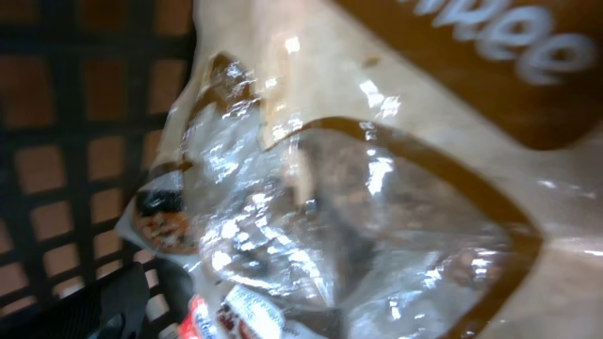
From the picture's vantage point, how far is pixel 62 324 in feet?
0.207

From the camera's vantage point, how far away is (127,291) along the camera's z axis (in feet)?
0.279

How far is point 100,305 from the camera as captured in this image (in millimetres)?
74

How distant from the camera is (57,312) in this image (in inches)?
2.55

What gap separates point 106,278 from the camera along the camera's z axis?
0.080 meters

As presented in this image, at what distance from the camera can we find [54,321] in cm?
6.2

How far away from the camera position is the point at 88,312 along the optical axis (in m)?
0.070

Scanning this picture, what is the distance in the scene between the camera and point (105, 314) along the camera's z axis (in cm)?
7.6

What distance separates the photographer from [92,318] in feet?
0.235
